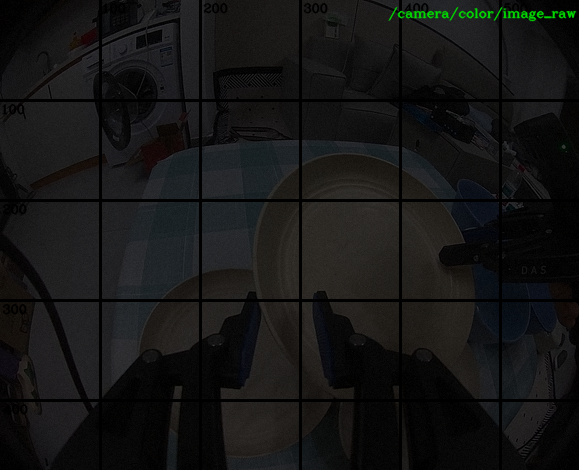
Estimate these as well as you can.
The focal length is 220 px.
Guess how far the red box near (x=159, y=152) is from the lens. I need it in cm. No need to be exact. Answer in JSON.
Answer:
{"value_cm": 89}
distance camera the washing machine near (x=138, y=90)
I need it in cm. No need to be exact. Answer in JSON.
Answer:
{"value_cm": 79}
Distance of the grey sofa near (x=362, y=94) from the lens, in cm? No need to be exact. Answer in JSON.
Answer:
{"value_cm": 123}
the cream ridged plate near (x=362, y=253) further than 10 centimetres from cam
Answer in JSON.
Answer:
{"value": true}
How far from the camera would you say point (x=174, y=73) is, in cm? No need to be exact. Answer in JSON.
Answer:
{"value_cm": 81}
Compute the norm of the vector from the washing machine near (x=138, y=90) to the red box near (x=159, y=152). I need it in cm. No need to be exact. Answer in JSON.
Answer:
{"value_cm": 44}
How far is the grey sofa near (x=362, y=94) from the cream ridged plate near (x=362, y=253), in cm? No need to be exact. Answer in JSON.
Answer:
{"value_cm": 154}
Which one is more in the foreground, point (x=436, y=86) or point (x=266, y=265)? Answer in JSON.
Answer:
{"value": "point (x=266, y=265)"}
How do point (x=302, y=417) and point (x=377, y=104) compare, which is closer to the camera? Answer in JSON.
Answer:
{"value": "point (x=302, y=417)"}
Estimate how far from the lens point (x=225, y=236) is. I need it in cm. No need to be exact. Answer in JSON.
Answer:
{"value_cm": 29}
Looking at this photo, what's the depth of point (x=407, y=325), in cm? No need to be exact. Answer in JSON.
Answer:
{"value_cm": 15}
